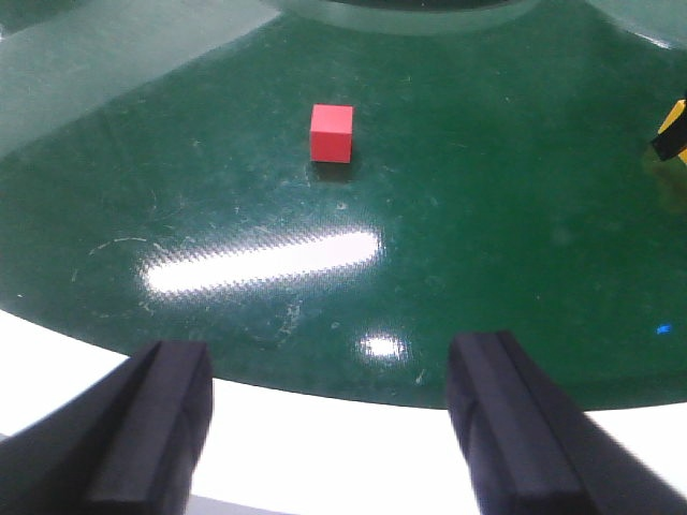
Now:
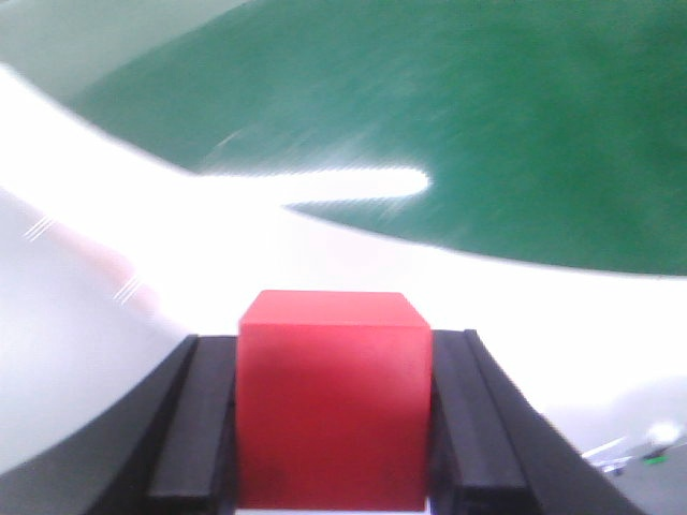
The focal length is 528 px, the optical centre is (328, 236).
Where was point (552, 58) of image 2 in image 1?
[463, 138]
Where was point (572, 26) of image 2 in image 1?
[482, 103]
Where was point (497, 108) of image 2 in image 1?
[408, 195]
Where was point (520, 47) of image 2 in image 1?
[430, 128]
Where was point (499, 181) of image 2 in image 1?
[412, 278]
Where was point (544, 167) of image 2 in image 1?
[459, 260]
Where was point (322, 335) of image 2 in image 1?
out of view
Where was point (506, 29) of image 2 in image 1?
[415, 109]
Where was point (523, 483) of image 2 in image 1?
on the gripper
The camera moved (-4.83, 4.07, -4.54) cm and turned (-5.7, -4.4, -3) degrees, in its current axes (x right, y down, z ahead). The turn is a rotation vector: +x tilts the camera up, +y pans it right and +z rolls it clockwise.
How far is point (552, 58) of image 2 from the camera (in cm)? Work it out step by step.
Match in image 1: (463, 138)
Lens distortion: small
Without the rotation = (463, 138) rotated by (5.7, 4.4, 3) degrees = (518, 88)
Disparity in x = 518 - 552 = -34 px
Pixels from centre = 518 - 328 = 190 px
Depth = (focal length * move right - pixels from centre * move ahead) / disparity = (528 * (-4.83) - 190 * (-4.54)) / (-34) = (-2550.24 - (-862.6)) / (-34) = -1687.64 / (-34) = 49.6 cm
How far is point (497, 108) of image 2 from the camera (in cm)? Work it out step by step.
Match in image 1: (408, 195)
Lens distortion: small
Without the rotation = (408, 195) rotated by (5.7, 4.4, 3) degrees = (455, 146)
Disparity in x = 455 - 497 = -42 px
Pixels from centre = 455 - 328 = 127 px
Depth = (focal length * move right - pixels from centre * move ahead) / disparity = (528 * (-4.83) - 127 * (-4.54)) / (-42) = (-2550.24 - (-576.58)) / (-42) = -1973.66 / (-42) = 47.0 cm
